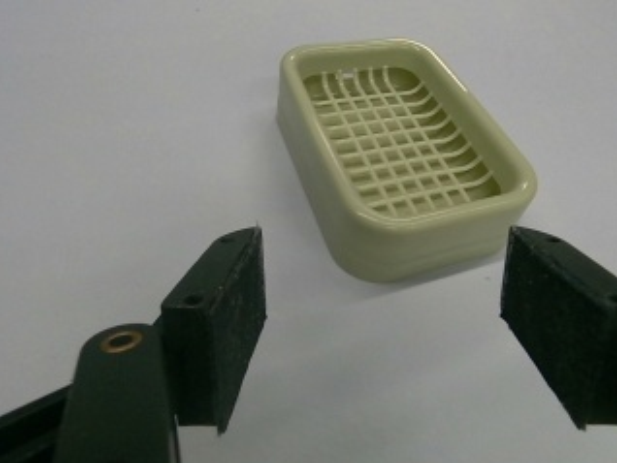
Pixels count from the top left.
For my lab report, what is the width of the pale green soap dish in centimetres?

9.0 centimetres

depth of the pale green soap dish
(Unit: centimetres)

18.5 centimetres

